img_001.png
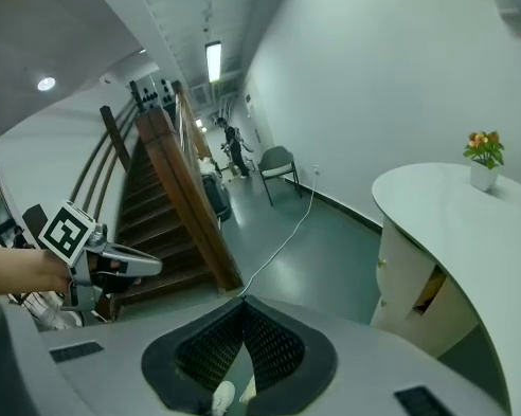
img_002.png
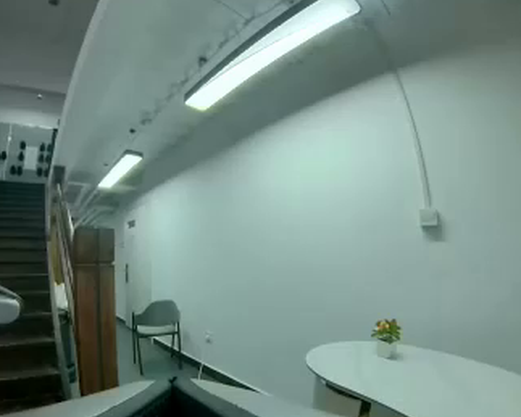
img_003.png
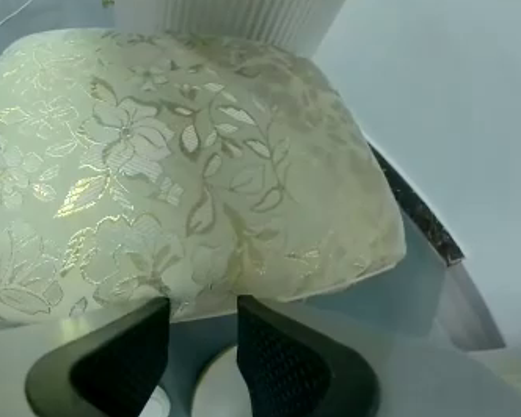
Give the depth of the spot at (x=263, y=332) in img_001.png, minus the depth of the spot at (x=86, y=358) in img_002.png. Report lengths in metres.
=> -0.51
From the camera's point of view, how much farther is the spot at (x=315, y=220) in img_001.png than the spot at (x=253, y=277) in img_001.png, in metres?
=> 0.36
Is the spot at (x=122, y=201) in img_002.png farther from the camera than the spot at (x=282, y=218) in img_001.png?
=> yes
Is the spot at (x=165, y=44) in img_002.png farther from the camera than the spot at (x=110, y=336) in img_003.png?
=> yes
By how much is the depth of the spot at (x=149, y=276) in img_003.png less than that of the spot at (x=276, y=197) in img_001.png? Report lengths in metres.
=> 2.02
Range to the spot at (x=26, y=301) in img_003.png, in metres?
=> 0.07
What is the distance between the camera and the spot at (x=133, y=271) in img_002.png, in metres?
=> 2.69
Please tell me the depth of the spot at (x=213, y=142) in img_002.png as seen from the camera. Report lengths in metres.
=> 2.06
